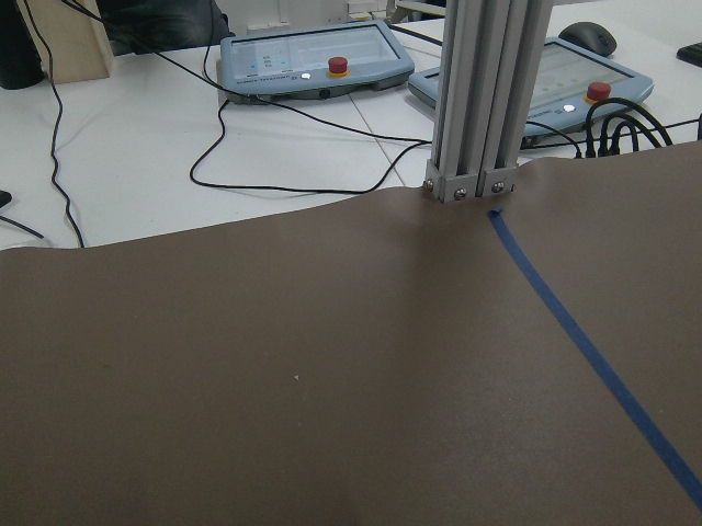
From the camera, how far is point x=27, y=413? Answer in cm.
Around 28.1cm.

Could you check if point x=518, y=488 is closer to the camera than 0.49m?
Yes.

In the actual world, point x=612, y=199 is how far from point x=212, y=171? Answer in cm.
Around 45.2cm.

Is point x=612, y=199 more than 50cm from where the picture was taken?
No.

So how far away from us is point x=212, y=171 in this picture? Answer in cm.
Around 63.8cm.

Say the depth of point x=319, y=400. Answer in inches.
Around 11.1in.

